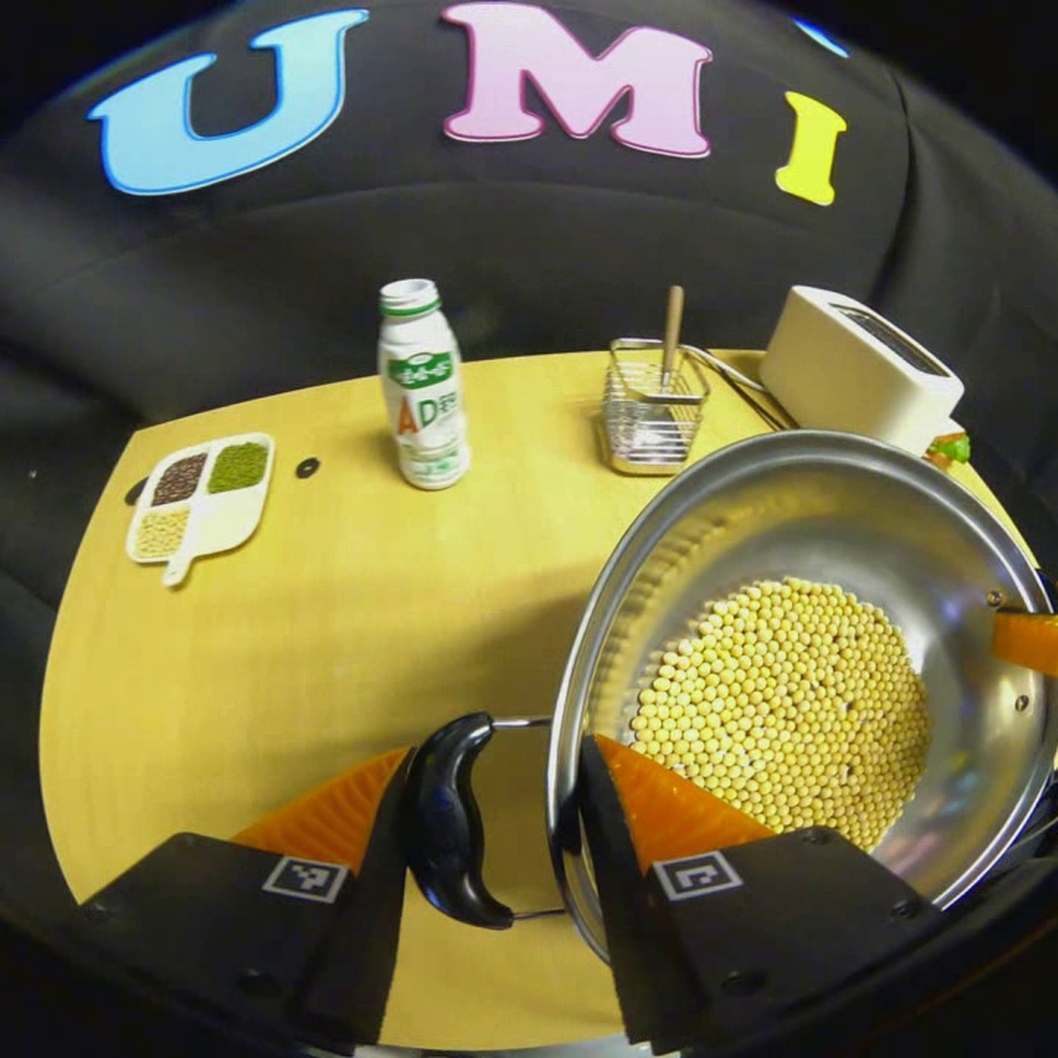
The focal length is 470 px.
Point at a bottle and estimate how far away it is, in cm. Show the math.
Pixel: (423, 385)
Edges: (384, 389), (462, 380)
Span in the image = sqrt((462 - 384)**2 + (389 - 380)**2) = 79 px
True span ~ 5.9 cm
Distance = focal length * true span / span in the image = 470 * 5.9 / 79 = 35.1 cm
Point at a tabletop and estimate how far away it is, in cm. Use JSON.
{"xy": [318, 617], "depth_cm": 34.7}
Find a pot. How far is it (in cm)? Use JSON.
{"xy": [803, 588], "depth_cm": 20.8}
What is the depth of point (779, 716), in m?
0.175
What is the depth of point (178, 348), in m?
0.466
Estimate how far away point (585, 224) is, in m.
0.479
